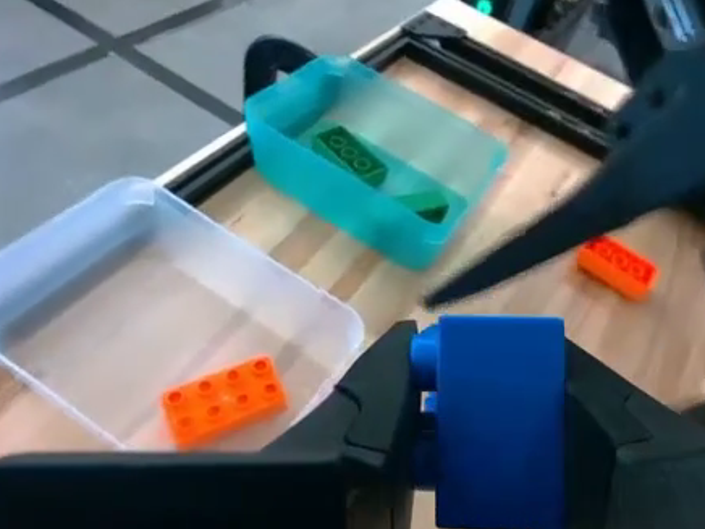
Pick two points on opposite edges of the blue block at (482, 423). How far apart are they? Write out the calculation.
True size ~ 1.9 cm
Edges: (436, 423), (563, 425)
Size in the image = sqrt((563 - 436)**2 + (425 - 423)**2) = 127 px
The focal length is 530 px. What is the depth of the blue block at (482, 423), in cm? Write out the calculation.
Distance = focal length * true size / size in the image = 530 * 1.9 / 127 = 7.9 cm
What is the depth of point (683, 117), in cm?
12.9
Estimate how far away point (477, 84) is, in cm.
58.2
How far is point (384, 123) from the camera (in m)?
0.49
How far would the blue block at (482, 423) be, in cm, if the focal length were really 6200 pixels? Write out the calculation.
Distance = focal length * true size / size in the image = 6200 * 1.9 / 127 = 92.8 cm
